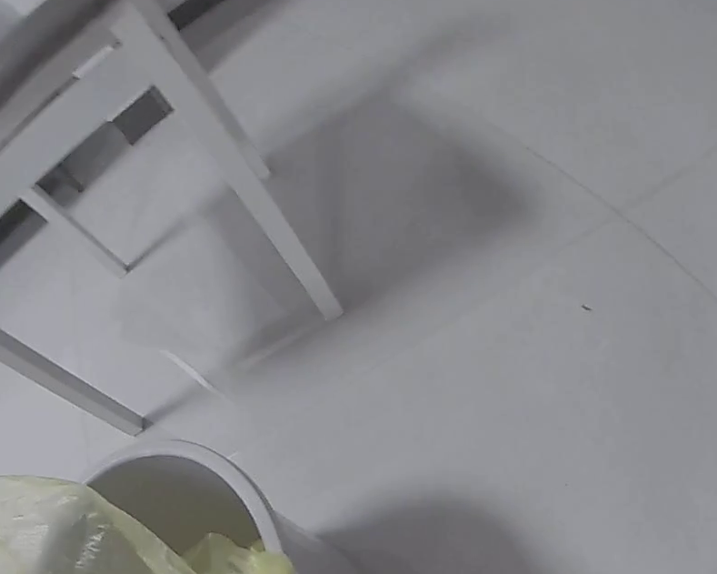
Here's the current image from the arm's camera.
Question: Work out how far the spot at pixel [490, 425] is from the spot at pixel [257, 68].
A. 108.0 cm B. 236.9 cm C. 159.9 cm
Answer: A

Question: How far from the spot at pixel [223, 390] is the spot at pixel [495, 78]?
A. 20.0 cm B. 45.1 cm C. 30.0 cm D. 67.6 cm
Answer: D

Question: Would you say the spot at pixel [104, 232] or the spot at pixel [495, 78] is farther from the camera?
A. the spot at pixel [495, 78] B. the spot at pixel [104, 232]
Answer: B

Question: So how far away from us is the spot at pixel [64, 438] in this picture?
A. 65.5 cm B. 255.2 cm C. 129.3 cm D. 503.7 cm
Answer: A

Question: how far between the spot at pixel [104, 232] and the spot at pixel [21, 492]
A. 141.1 cm B. 93.4 cm
Answer: B

